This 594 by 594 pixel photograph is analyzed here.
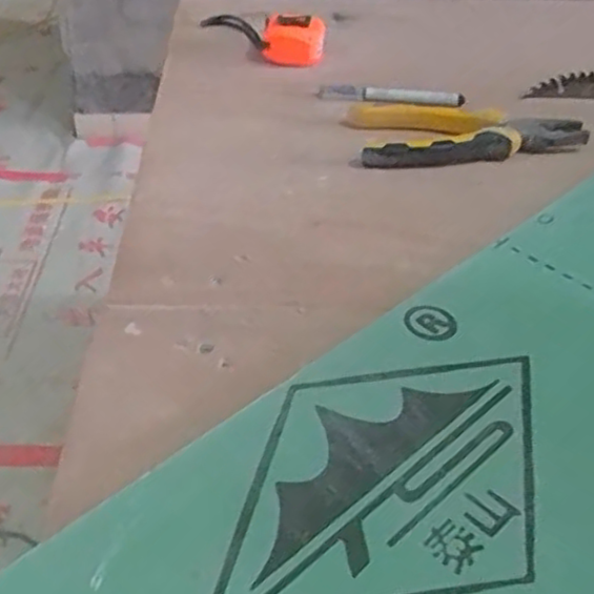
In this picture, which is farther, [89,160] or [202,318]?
[89,160]

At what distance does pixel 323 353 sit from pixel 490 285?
13.1cm

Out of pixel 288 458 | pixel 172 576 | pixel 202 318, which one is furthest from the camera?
pixel 202 318

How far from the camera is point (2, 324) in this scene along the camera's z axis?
1.541m

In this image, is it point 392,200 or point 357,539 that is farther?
point 392,200

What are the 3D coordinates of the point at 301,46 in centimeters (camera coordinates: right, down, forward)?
(0.5, -26.1, 75.9)

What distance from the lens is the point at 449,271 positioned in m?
0.506

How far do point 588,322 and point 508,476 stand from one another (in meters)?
0.142

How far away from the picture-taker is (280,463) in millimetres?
370

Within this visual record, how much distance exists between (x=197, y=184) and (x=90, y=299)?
1.082 metres

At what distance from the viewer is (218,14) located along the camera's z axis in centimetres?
85.6

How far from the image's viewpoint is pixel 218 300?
0.477 m

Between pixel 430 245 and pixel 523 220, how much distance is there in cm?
8.3

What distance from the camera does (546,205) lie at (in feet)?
1.904

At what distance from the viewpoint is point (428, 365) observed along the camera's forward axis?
43.2 centimetres

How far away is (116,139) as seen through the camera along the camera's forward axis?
208.4cm

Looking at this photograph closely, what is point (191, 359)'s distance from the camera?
43.6 centimetres

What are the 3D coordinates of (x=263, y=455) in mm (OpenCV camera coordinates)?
(-17, 79, 375)

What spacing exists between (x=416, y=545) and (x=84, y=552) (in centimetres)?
14.7

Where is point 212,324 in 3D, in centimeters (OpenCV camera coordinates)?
(-5.3, 1.7, 46.0)

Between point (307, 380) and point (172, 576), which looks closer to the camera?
point (172, 576)

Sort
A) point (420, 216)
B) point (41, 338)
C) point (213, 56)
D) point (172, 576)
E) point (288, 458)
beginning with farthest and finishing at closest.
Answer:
1. point (41, 338)
2. point (213, 56)
3. point (420, 216)
4. point (288, 458)
5. point (172, 576)

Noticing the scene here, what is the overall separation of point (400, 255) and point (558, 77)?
0.346 metres
